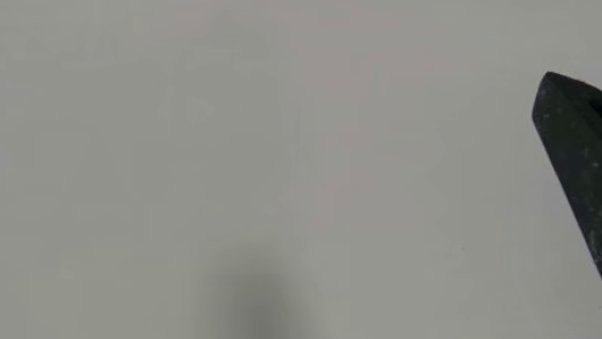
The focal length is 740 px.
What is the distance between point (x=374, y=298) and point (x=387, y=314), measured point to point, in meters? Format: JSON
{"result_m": 0.005}
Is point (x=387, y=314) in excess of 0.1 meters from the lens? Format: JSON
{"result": true}
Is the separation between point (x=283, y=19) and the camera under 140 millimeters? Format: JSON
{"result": false}
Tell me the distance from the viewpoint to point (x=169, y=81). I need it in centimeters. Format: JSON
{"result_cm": 24.7}
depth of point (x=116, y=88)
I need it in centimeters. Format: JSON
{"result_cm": 24.2}
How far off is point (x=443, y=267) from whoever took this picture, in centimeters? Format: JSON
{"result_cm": 21.0}
